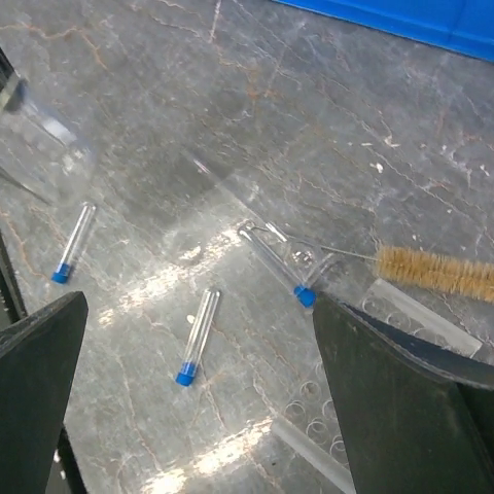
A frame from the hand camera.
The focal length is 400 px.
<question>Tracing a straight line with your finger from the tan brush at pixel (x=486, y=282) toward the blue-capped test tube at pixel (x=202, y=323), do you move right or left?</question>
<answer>Left</answer>
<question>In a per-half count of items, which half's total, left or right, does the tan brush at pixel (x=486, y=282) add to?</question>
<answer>Right</answer>
